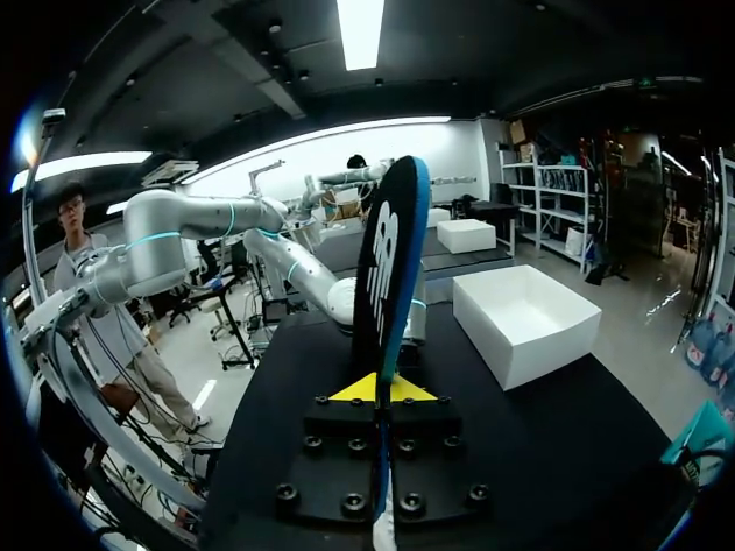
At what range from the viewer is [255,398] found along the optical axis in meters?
0.57

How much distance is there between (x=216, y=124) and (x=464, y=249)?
5.07 m

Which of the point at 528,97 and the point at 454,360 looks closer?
the point at 454,360

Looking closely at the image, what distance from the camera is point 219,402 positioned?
4.953 ft

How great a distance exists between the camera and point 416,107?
12.736 ft

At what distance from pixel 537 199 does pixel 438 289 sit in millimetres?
3517

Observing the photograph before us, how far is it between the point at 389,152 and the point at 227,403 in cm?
456.5

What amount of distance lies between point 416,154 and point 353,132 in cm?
128.9

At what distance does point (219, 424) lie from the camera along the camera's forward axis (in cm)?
128.6

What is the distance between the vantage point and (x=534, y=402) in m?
0.39

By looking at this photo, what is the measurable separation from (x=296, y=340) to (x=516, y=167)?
4906mm

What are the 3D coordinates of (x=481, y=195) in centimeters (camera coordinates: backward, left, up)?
(-438.0, -227.6, 165.1)

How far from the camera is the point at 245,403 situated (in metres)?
0.55

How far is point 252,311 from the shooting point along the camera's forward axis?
9.711 feet

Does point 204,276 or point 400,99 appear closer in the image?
point 400,99

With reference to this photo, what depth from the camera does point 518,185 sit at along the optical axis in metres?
3.68

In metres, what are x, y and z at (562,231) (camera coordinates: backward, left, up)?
(-3.161, -3.290, 0.800)

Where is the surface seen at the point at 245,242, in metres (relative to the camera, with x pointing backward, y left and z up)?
(-0.673, 0.371, 0.100)

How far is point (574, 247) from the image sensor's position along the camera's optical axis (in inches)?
96.66

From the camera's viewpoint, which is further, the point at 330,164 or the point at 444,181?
the point at 330,164

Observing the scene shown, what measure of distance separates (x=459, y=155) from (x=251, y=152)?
4119 millimetres

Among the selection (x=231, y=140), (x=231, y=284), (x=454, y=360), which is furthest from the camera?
(x=231, y=140)

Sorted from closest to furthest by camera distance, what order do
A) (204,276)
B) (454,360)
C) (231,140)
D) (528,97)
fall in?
(454,360), (528,97), (231,140), (204,276)
